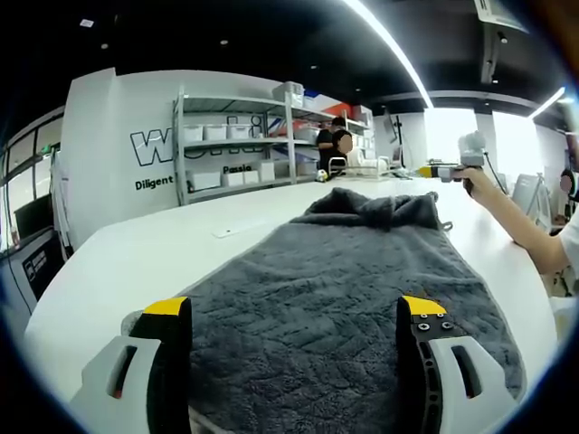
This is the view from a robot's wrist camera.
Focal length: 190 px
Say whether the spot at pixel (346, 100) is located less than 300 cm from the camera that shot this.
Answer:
no
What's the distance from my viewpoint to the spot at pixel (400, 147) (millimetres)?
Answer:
It's about 1968 mm away.
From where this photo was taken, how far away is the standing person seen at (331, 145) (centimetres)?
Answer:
About 255.4 cm.
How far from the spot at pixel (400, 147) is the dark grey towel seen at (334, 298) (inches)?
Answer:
~94.1 in
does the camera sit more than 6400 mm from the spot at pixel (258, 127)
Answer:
no
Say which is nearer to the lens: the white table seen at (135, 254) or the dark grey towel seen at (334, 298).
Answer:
The dark grey towel is closer to the camera.
